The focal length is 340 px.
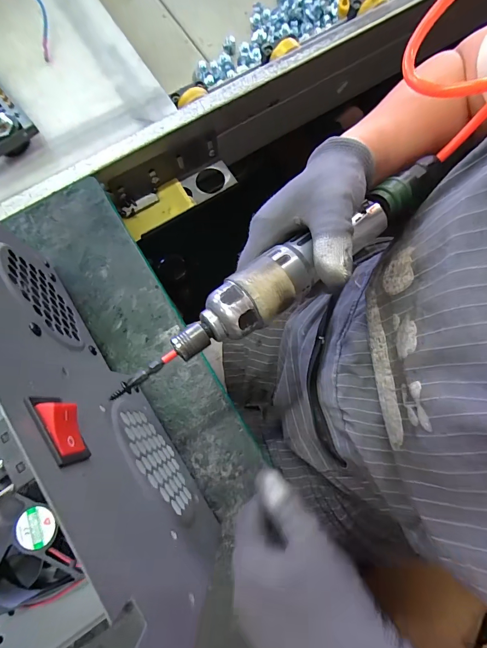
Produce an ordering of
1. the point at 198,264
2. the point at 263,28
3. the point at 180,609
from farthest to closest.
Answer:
the point at 198,264 > the point at 263,28 > the point at 180,609

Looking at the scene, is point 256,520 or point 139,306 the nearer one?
point 256,520

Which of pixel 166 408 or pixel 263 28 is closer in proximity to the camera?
pixel 166 408

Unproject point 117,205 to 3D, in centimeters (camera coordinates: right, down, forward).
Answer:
(-16.2, -15.4, 43.8)

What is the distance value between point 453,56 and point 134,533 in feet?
1.48

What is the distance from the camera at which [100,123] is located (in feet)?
1.33

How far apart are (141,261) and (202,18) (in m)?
0.45

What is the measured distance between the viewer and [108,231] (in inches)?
14.15

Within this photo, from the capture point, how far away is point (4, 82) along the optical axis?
16.31 inches

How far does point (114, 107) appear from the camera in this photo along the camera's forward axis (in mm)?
410

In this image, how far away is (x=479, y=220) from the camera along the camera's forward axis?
0.20 m

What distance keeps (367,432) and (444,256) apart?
165 mm

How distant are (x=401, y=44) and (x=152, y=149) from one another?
0.39m

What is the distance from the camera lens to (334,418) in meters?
0.33

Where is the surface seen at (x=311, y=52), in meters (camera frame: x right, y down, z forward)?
(0.082, -0.331, 0.413)

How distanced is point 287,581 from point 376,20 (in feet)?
1.96

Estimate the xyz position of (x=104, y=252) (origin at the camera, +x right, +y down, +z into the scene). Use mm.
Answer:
(-145, -75, 354)

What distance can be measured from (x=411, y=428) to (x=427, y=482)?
36mm

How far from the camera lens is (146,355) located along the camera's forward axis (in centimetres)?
33.2

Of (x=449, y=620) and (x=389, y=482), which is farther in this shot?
(x=449, y=620)

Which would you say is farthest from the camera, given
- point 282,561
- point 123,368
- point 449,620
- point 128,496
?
point 449,620

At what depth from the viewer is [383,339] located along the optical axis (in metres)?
0.28

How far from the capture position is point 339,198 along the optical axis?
21.1cm
